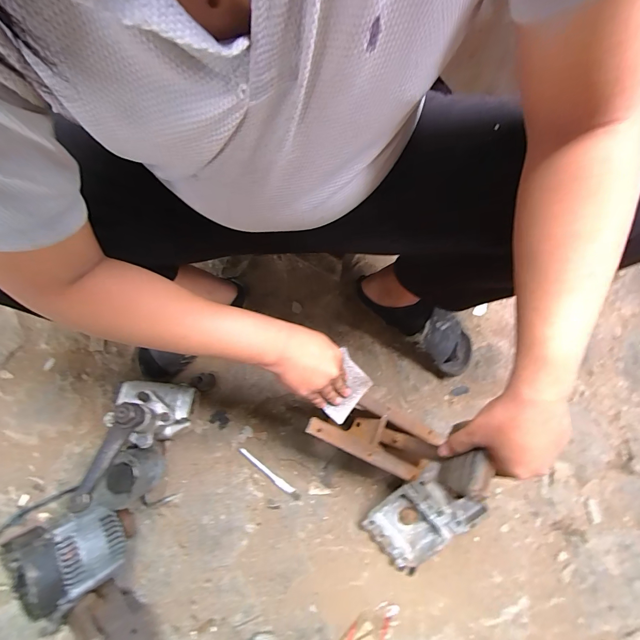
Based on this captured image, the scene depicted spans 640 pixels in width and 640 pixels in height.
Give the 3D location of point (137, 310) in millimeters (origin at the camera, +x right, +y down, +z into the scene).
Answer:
(-201, -11, 371)

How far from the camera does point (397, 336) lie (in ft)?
2.52

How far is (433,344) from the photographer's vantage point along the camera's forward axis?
0.70 m

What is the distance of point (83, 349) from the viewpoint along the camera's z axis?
73.9 cm

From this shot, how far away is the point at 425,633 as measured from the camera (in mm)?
631

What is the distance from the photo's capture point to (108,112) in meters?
0.22

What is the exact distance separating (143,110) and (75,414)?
28.18 inches

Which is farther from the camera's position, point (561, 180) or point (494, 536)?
point (494, 536)

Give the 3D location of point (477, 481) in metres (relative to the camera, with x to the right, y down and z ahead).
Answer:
(0.177, 0.182, 0.379)

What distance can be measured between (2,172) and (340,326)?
1.981 ft

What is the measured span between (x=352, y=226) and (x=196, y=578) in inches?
28.57

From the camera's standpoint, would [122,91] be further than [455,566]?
No

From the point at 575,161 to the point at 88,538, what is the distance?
2.665ft

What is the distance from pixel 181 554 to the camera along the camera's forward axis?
65.2cm

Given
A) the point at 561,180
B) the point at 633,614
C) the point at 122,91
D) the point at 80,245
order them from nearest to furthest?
the point at 122,91 < the point at 561,180 < the point at 80,245 < the point at 633,614

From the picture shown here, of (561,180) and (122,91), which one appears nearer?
(122,91)

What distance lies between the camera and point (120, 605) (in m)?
0.56

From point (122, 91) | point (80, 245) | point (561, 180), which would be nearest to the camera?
point (122, 91)

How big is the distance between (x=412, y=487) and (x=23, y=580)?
0.62 meters

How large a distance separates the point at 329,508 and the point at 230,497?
201 millimetres

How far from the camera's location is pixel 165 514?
0.67 m

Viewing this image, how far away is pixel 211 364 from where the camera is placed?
743mm

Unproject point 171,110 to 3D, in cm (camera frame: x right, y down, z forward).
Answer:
(-10.2, -14.4, 23.2)
